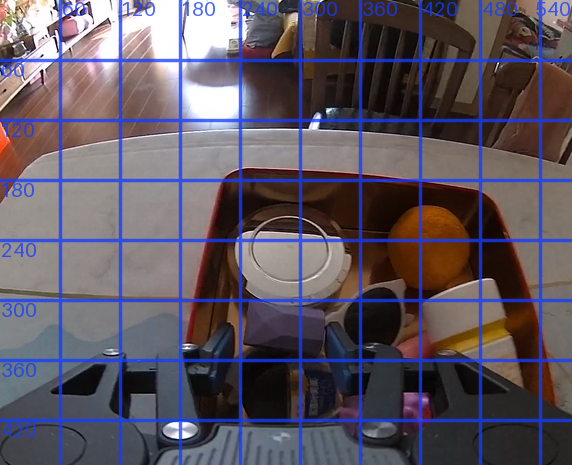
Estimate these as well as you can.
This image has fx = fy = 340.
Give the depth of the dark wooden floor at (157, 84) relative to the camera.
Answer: 1975 mm
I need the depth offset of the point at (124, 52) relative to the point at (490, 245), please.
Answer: 2202 mm
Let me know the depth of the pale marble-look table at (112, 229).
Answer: 248 mm
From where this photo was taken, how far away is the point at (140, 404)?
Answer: 168 mm
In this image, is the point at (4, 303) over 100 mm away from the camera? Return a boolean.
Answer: true
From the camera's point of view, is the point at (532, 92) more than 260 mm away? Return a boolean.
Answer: true
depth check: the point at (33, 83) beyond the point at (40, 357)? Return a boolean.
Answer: true
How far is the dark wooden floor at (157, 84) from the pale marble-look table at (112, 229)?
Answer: 2107 mm
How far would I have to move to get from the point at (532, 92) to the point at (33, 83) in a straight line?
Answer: 3274 mm
